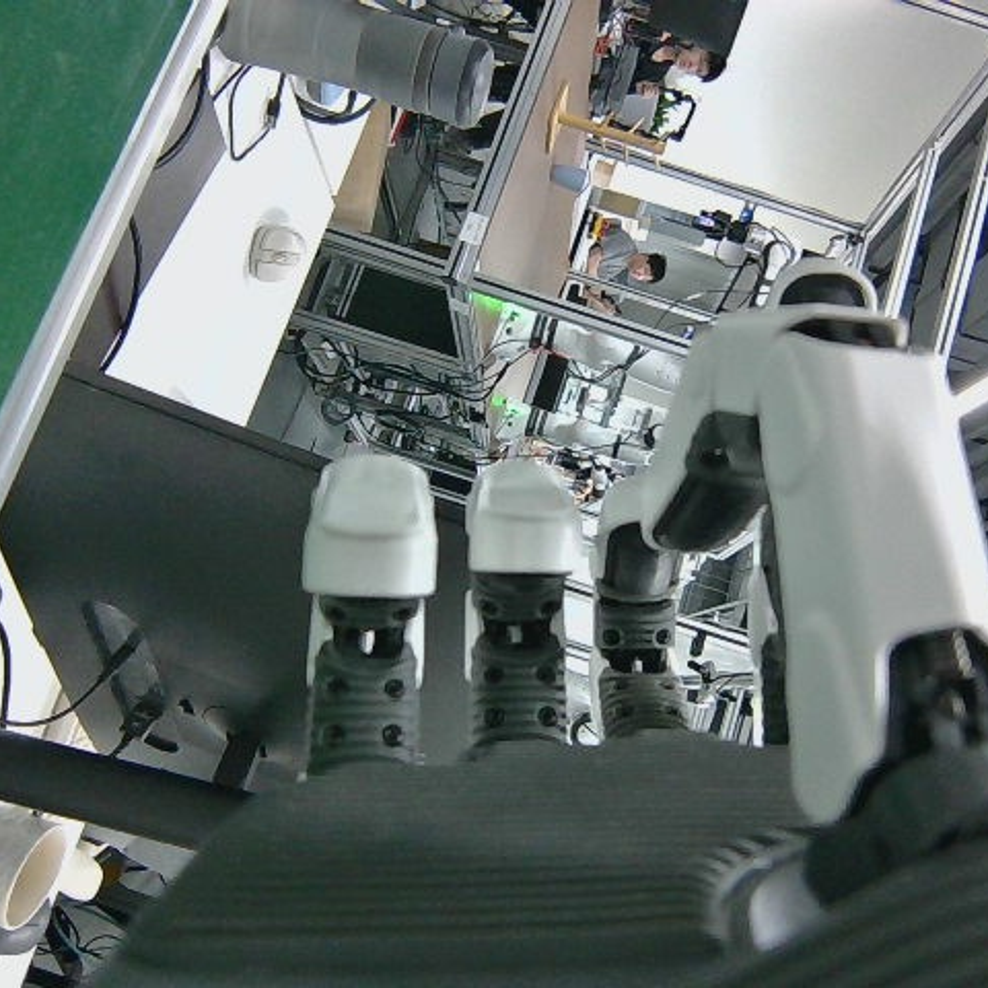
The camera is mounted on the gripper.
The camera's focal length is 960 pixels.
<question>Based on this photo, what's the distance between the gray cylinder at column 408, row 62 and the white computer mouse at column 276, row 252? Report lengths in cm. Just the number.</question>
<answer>32.1</answer>
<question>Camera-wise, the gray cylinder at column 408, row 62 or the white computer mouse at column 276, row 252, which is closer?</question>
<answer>gray cylinder</answer>
